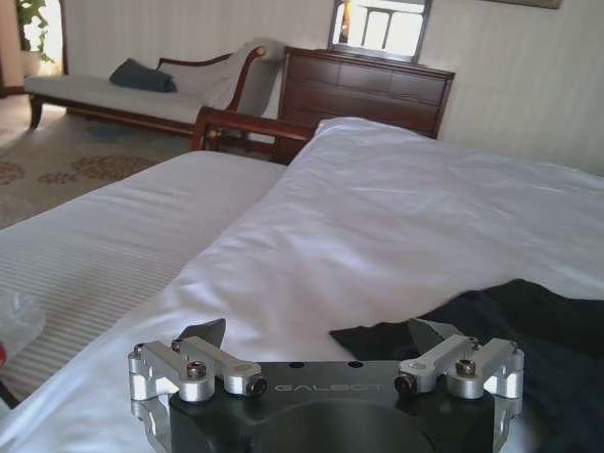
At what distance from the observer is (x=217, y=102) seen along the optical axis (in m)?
2.828

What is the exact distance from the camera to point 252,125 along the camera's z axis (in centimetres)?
149.9

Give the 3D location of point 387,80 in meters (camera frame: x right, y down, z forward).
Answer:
(0.580, -0.987, 2.750)

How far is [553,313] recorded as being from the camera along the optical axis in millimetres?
364

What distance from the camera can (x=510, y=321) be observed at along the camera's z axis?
34.0 cm

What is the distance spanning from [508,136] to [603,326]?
3185 mm

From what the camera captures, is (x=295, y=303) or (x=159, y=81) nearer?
(x=295, y=303)

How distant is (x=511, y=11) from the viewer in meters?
2.882

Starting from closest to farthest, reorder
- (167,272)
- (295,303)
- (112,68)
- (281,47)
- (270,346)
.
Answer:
(270,346) < (295,303) < (167,272) < (281,47) < (112,68)

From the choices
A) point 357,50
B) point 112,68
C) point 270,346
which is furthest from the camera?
point 112,68

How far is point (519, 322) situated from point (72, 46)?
4250 mm

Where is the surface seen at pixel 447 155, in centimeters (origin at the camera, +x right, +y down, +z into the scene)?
(38.7, -18.8, 108.3)

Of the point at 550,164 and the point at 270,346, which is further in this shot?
the point at 550,164

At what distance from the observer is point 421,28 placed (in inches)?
117.04

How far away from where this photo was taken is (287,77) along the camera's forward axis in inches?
112.63

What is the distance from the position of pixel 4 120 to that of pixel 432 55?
336.5 centimetres

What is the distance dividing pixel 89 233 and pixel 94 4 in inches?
138.89

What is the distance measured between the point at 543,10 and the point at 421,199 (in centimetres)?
301.4

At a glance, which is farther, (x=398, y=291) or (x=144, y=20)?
(x=144, y=20)

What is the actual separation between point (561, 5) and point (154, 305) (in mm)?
3515

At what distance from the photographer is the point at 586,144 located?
306.8cm

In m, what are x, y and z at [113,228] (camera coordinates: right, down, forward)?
(-0.372, 0.004, 0.792)

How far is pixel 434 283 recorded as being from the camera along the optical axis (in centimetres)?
39.2
